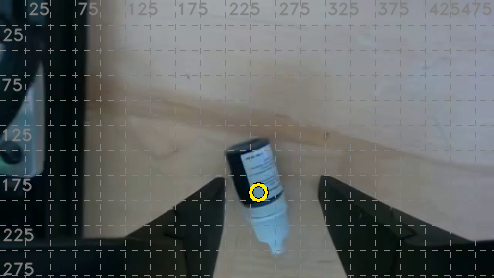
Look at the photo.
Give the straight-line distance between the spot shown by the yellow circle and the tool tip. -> approximately 0.018 metres
